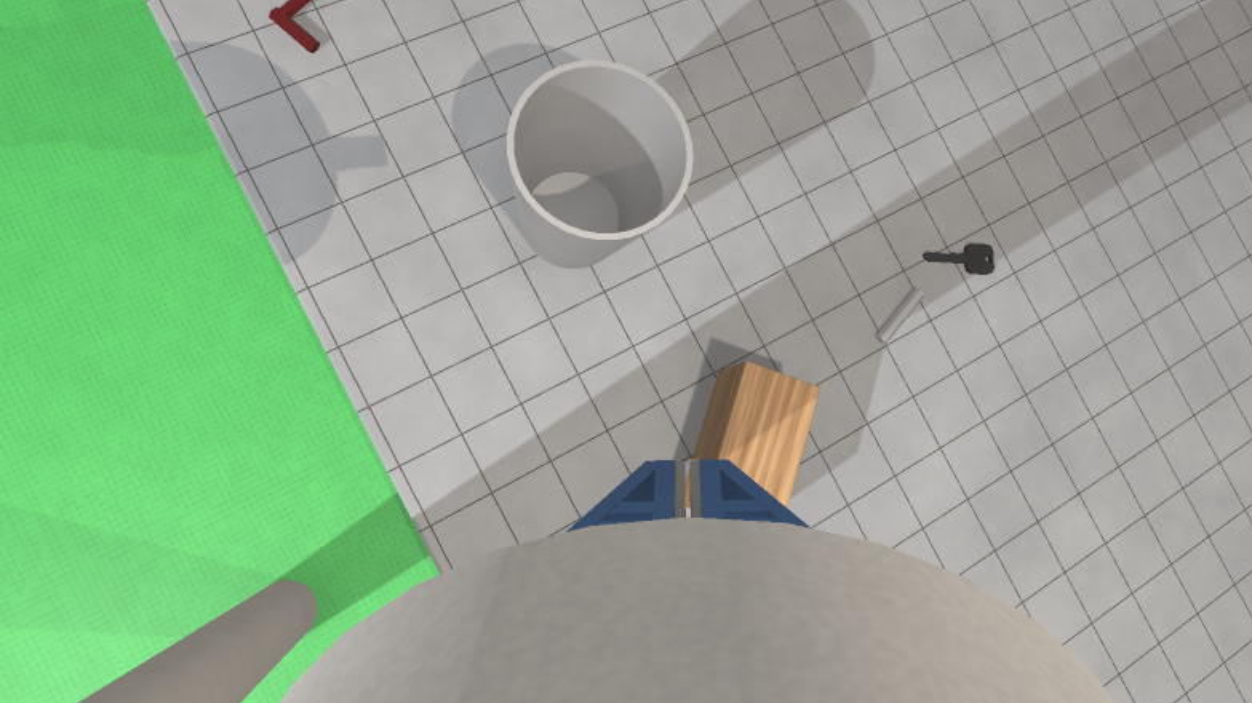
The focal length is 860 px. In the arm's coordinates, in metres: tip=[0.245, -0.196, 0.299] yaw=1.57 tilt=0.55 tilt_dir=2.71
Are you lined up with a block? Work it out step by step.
Block: pixel (758, 425)
Going straight down, the gripper lands at: (523, 468)
Offset right in the picture ≈ 0.116 m
Offset up in the picture ≈ 0.020 m
Picture right, in the arm's axes = (cos(yaw), sin(yaw)) = (cos(1.57), sin(1.57)) = (0.001, 1.000)
Picture up, in the arm's axes = (-sin(yaw), cos(yaw)) = (-1.000, 0.001)
Move = offset right × picture right + offset up × picture up = 0.116 × (0.001, 1.000) + 0.020 × (-1.000, 0.001) = (-0.020, 0.116) m
Target = tip + move = (0.245, -0.196) + (-0.020, 0.116) = (0.225, -0.080) m
Distance to move = √((-0.020)² + 0.116²) = 0.118 m
Lined up (within 0.02 m)? 0.118 ≥ 0.02, so no
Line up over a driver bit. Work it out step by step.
Driver bit: pixel (901, 315)
Going straight down, the gripper lands at: (523, 468)
Offset right in the picture ≈ 0.226 m
Offset up in the picture ≈ 0.087 m
Picture right, in the arm's axes = (cos(yaw), sin(yaw)) = (cos(1.57), sin(1.57)) = (0.001, 1.000)
Picture up, in the arm's axes = (-sin(yaw), cos(yaw)) = (-1.000, 0.001)
Move = offset right × picture right + offset up × picture up = 0.226 × (0.001, 1.000) + 0.087 × (-1.000, 0.001) = (-0.087, 0.226) m
Target = tip + move = (0.245, -0.196) + (-0.087, 0.226) = (0.158, 0.030) m
Distance to move = √((-0.087)² + 0.226²) = 0.242 m
Lined up already (within 0.02 m)? 0.242 ≥ 0.02, so no
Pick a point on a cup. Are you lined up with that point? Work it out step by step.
Cup: pixel (595, 160)
Going straight down, the gripper lands at: (523, 468)
Offset right in the picture ≈ 0.037 m
Offset up in the picture ≈ 0.168 m
Picture right, in the arm's axes = (cos(yaw), sin(yaw)) = (cos(1.57), sin(1.57)) = (0.001, 1.000)
Picture up, in the arm's axes = (-sin(yaw), cos(yaw)) = (-1.000, 0.001)
Move = offset right × picture right + offset up × picture up = 0.037 × (0.001, 1.000) + 0.168 × (-1.000, 0.001) = (-0.168, 0.037) m
Target = tip + move = (0.245, -0.196) + (-0.168, 0.037) = (0.077, -0.159) m
Distance to move = √((-0.168)² + 0.037²) = 0.172 m
Lined up (within 0.02 m)? 0.172 ≥ 0.02, so no
